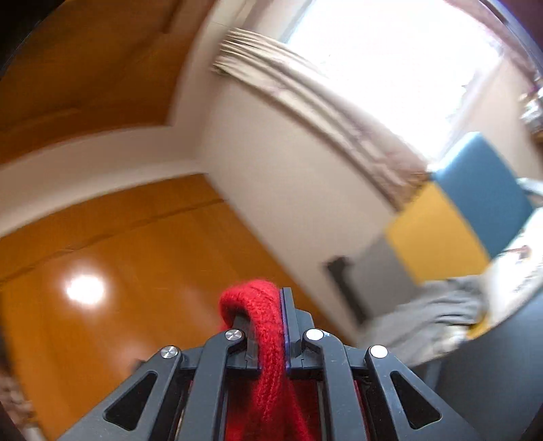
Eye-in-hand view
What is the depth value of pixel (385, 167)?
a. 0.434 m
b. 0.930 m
b

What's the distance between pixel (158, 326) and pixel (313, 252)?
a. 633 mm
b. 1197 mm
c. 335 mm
b

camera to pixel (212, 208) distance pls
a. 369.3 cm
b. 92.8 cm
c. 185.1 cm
c

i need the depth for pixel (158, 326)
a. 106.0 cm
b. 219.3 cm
a

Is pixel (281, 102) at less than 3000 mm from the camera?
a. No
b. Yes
b

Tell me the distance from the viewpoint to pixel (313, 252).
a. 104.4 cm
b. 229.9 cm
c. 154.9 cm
c

